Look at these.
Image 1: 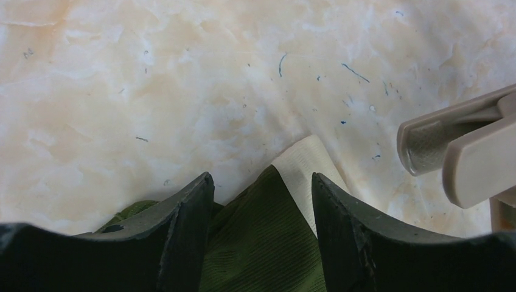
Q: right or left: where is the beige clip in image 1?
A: right
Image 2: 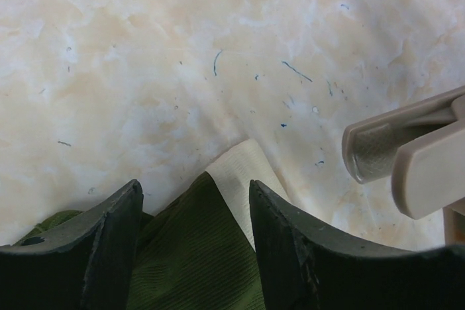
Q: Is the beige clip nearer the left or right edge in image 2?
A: right
